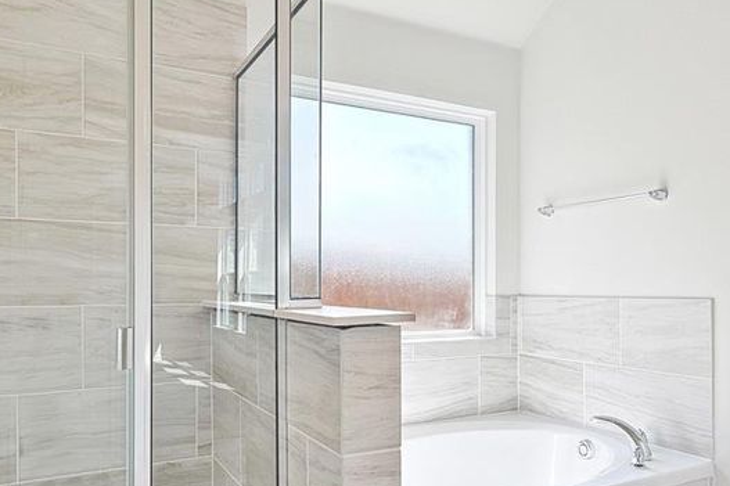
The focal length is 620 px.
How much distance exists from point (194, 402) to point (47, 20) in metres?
0.94

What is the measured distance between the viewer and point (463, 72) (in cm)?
303

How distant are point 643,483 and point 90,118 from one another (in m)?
1.94

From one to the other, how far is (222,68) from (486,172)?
181 cm

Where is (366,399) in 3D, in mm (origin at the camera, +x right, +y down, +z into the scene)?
(4, 349, 1359)

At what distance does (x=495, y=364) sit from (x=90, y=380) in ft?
6.73

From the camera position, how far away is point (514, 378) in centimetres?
308

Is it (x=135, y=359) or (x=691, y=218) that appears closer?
(x=135, y=359)

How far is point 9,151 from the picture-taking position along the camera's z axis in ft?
4.67

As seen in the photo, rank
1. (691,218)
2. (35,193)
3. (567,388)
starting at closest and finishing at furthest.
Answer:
(35,193)
(691,218)
(567,388)

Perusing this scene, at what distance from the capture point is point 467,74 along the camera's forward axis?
3045 millimetres

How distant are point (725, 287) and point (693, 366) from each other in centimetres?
32

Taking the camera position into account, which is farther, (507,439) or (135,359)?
(507,439)

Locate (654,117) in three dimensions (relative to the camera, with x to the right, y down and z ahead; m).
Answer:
(1.15, -0.49, 2.52)

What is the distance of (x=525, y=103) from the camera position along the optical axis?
125 inches

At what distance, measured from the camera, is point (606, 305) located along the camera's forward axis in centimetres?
265

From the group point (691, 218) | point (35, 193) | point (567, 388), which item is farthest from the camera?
point (567, 388)

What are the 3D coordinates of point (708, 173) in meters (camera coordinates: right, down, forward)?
(1.26, -0.25, 2.30)

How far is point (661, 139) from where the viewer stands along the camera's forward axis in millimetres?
2481

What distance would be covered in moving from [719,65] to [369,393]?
1.84 metres

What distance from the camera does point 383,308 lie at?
2823mm

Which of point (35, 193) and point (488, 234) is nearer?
point (35, 193)

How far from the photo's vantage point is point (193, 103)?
1.54 m
